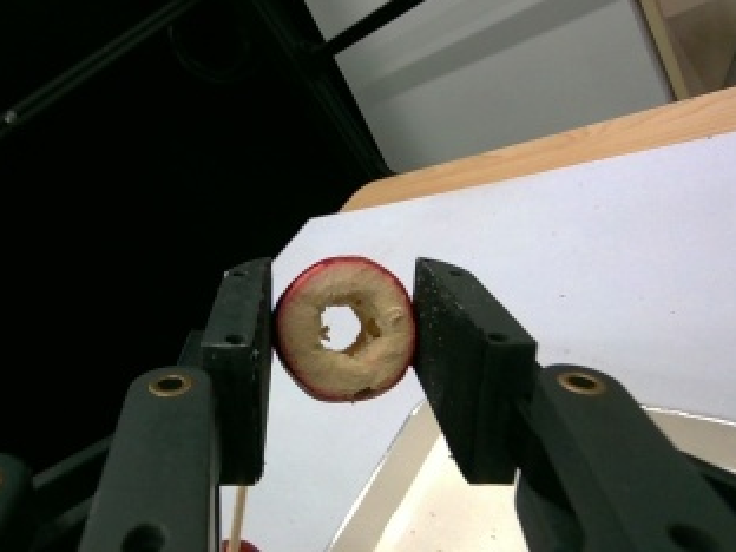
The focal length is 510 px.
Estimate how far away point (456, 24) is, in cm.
141.9
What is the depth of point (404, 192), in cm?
56.3
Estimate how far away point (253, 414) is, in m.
0.07
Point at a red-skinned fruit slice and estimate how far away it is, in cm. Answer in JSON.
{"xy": [343, 376], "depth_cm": 8.2}
